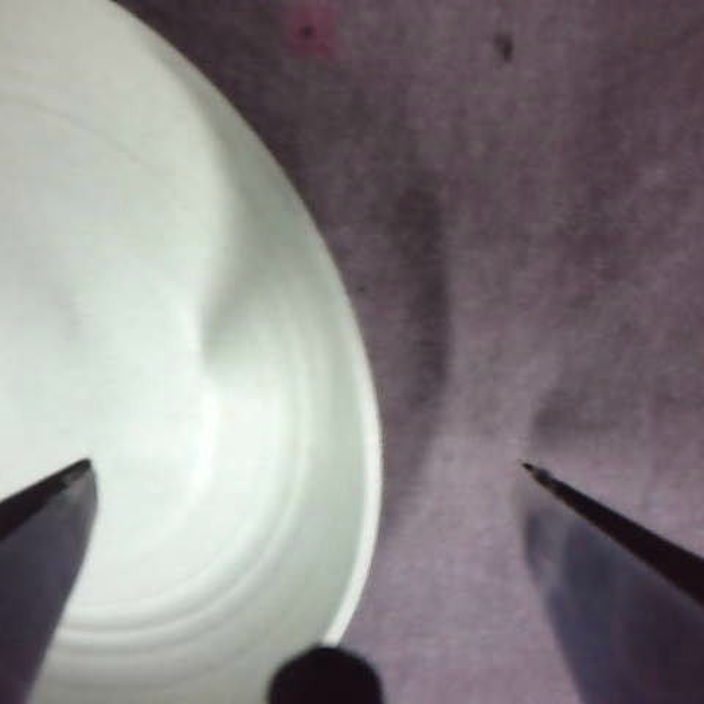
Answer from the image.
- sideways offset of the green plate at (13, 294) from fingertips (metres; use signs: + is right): -0.077
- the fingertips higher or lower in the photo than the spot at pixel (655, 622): higher
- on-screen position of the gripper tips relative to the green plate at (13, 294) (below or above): below
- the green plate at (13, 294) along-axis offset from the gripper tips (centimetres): 4.8
